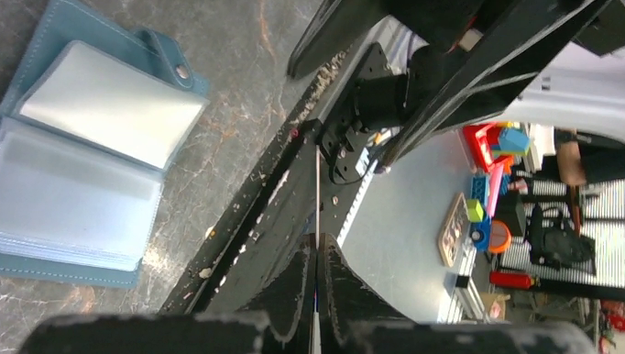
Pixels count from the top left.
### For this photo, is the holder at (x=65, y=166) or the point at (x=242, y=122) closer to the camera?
The closer one is the holder at (x=65, y=166).

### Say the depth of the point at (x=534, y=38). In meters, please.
0.140 m, roughly.

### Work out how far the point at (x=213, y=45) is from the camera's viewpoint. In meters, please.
Its depth is about 0.338 m.

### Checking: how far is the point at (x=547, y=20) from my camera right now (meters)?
I'd say 0.135 m.

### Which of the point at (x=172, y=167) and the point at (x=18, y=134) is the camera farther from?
The point at (x=172, y=167) is the farther one.

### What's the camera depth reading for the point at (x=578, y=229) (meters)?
Depth: 3.184 m.

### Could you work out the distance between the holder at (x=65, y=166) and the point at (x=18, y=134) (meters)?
Close to 0.028 m.

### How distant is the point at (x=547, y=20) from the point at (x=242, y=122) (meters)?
My estimate is 0.266 m.

